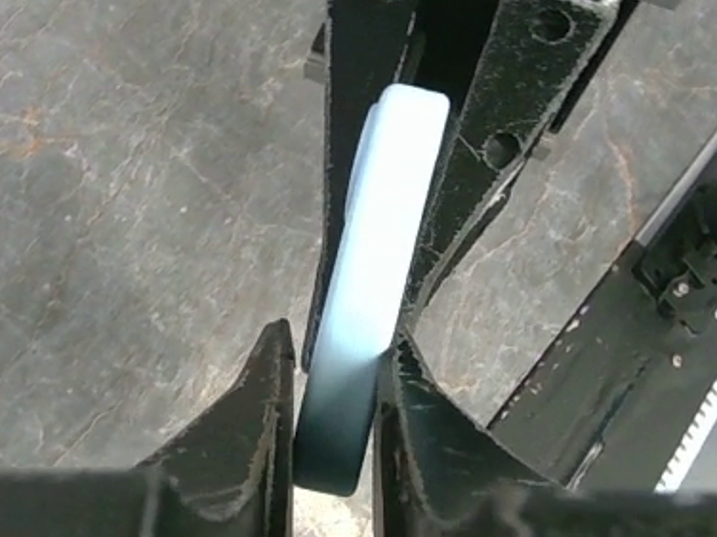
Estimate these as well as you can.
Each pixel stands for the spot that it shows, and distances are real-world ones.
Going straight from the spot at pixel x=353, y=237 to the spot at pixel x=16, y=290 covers 0.308 meters.
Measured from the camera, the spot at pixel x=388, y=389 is 0.108 meters away.
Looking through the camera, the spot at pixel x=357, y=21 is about 0.156 meters away.
